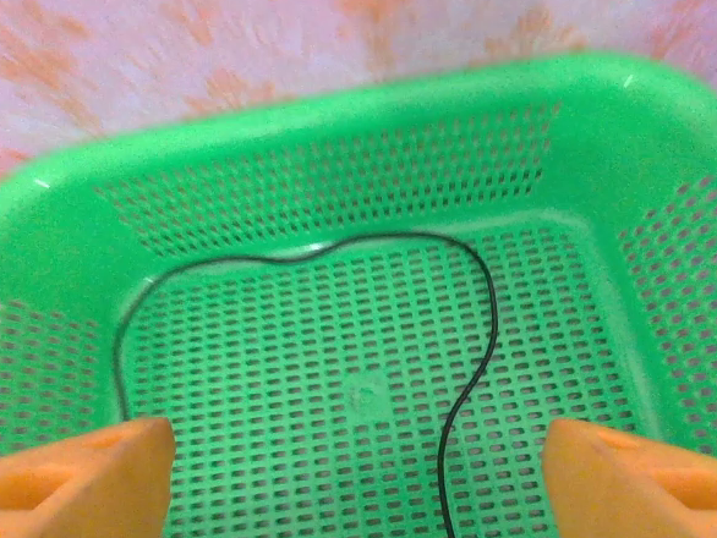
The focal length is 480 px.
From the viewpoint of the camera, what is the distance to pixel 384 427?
0.868 feet

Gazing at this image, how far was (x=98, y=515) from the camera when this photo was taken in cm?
6.8

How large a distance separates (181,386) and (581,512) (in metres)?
0.252

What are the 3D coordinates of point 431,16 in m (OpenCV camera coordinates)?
(0.031, -0.107, 0.200)

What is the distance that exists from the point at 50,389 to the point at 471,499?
22.7 cm

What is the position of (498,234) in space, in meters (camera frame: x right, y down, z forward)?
(0.087, -0.022, 0.296)

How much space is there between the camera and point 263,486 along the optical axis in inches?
10.18

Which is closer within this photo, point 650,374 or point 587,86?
point 587,86

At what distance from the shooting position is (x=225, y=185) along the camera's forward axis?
0.256 m

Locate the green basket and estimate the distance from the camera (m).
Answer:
(330,132), 0.234 m

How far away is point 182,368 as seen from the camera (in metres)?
0.286

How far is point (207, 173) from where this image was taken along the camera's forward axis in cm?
24.7

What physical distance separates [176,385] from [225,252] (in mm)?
86

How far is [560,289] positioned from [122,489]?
261 mm

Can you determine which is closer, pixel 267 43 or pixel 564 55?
pixel 267 43

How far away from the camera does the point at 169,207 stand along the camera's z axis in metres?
0.264

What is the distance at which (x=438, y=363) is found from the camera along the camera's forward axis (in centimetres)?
27.2

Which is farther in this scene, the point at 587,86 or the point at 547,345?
the point at 547,345
